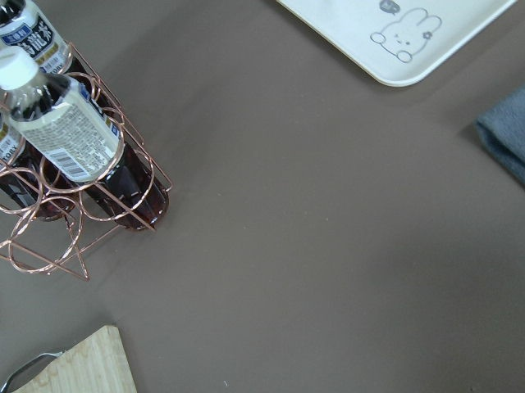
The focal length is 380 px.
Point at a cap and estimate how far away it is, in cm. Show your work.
Pixel: (19, 69)
Edge pixels: (19, 47), (19, 87)
Size in the image = 87 − 47 = 40 px
Actual size ≈ 3.1 cm
Distance from the camera = focal length × actual size ÷ size in the image = 380 × 3.1 ÷ 40 = 29.4 cm
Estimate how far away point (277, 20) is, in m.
0.52
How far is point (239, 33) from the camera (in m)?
0.54
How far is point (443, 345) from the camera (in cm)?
30.7
